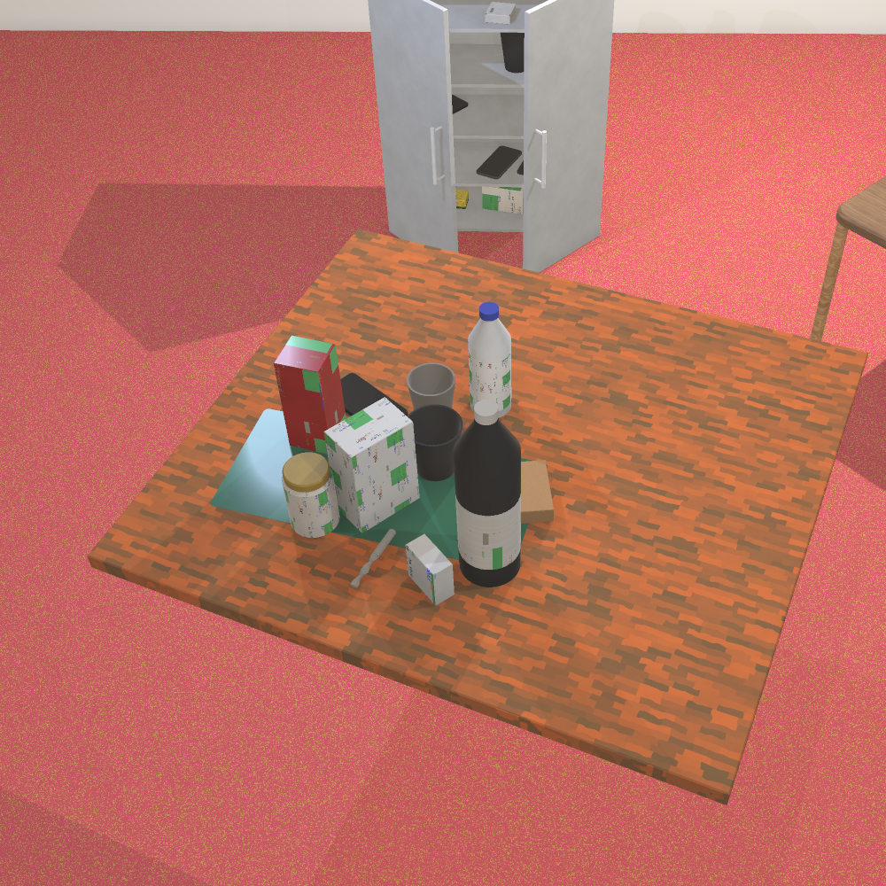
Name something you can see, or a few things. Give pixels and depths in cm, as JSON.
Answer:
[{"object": "bottle", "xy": [490, 360], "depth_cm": 181.7}]

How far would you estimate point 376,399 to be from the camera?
1940 millimetres

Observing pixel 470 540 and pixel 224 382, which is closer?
pixel 470 540

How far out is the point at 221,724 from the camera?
237.7 cm

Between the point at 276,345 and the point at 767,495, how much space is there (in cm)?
85.7

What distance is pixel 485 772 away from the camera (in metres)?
2.280

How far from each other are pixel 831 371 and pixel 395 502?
759mm

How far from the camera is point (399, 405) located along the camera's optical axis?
1.927 meters

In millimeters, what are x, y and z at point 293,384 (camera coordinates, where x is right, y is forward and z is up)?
(-223, 1778, 87)

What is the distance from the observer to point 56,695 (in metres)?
2.440

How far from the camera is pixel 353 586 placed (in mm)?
1681

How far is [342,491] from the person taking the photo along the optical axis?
5.688 ft

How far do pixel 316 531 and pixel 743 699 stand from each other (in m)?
0.639

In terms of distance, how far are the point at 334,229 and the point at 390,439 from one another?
6.453 feet

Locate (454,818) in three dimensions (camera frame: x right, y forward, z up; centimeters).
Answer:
(2.1, 221.7, -69.9)

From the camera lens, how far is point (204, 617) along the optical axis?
2.560 metres

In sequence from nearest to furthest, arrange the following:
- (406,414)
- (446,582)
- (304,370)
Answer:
(446,582), (304,370), (406,414)
